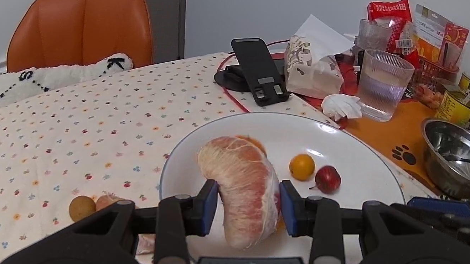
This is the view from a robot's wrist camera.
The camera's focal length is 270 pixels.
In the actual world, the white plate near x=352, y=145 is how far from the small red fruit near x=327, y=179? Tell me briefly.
Roughly 5.8 cm in a straight line.
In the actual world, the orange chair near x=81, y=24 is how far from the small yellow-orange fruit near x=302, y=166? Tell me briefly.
Roughly 72.5 cm in a straight line.
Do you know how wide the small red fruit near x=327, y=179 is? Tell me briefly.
Around 2.4 cm, I'd say.
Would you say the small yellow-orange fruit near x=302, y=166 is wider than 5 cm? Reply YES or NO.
NO.
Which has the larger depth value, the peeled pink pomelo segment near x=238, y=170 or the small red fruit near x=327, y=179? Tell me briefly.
That would be the small red fruit.
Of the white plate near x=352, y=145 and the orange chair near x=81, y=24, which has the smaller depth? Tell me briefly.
The white plate, by the look of it.
